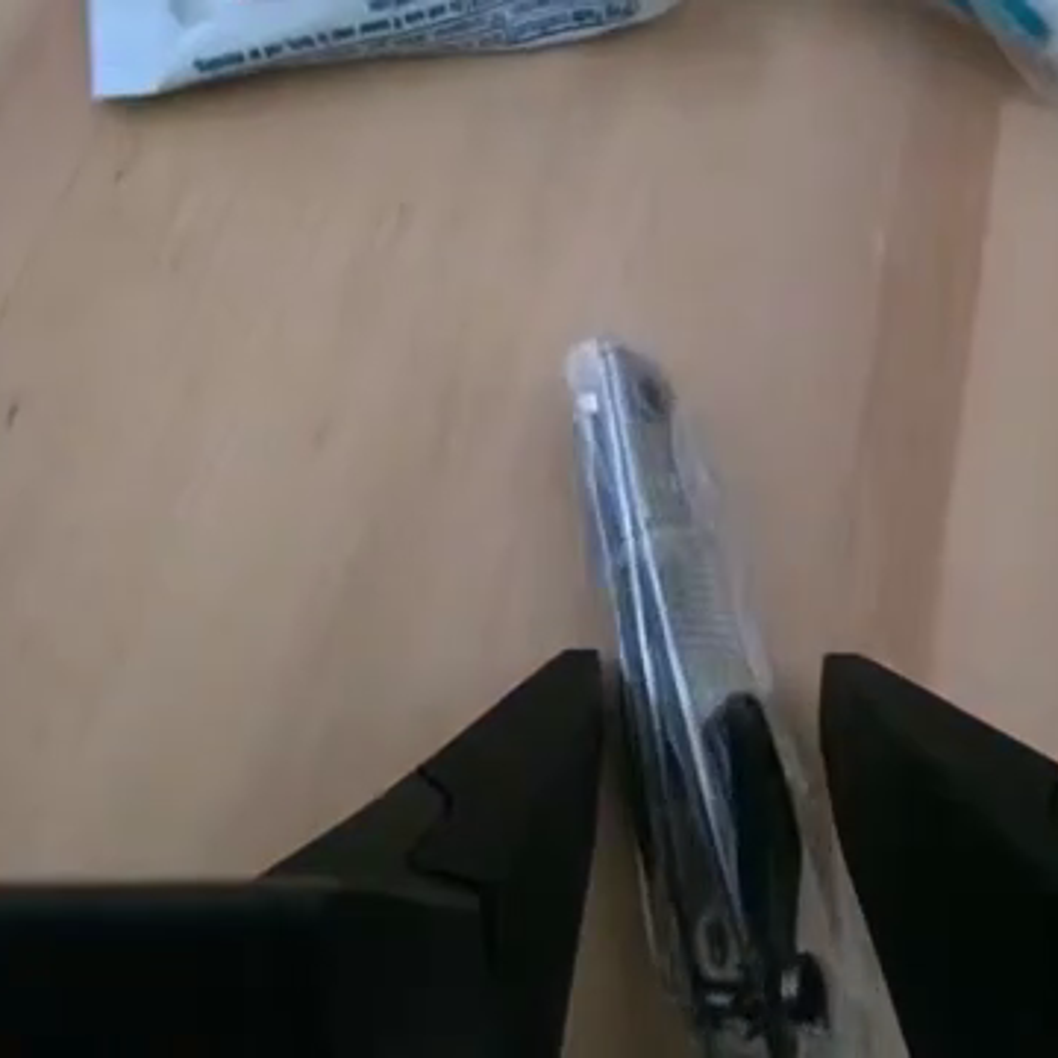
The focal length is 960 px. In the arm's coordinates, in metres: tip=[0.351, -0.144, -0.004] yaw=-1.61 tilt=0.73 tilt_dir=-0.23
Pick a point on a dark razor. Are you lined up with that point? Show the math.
Dark razor: at (674, 662)
Where the gripper would land if lowered vertically: (715, 703)
Gap right in the picture ~ -0.006 m
Gap up in the picture ~ 0.004 m
Picture right, in the arm's axes = (cos(yaw), sin(yaw)) = (cos(-1.61), sin(-1.61)) = (-0.039, -0.999)
Picture up, in the arm's axes = (-sin(yaw), cos(yaw)) = (0.999, -0.039)
Move = gap right * picture right + gap up * picture up = -0.006 * (-0.039, -0.999) + 0.004 * (0.999, -0.039) = (0.004, 0.006) m
Goal = tip + move = (0.351, -0.144) + (0.004, 0.006) = (0.355, -0.138) m
Distance to move = sqrt(0.004**2 + 0.006**2) = 0.007 m
Lined up (within 0.02 m)? 0.007 < 0.02, so yes
